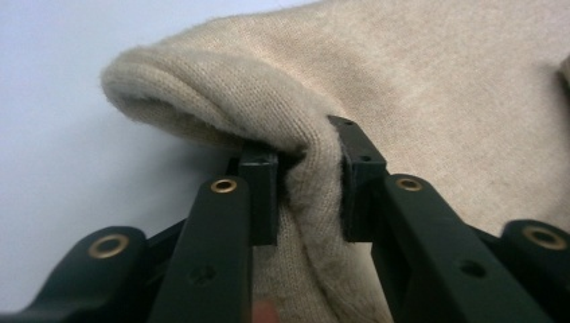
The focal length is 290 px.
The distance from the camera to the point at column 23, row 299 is 78 mm.
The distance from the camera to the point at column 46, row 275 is 82 mm.
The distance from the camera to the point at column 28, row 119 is 100 mm.
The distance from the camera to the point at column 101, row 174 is 96 mm.
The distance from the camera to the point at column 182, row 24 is 133 mm.
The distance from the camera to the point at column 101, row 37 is 121 mm.
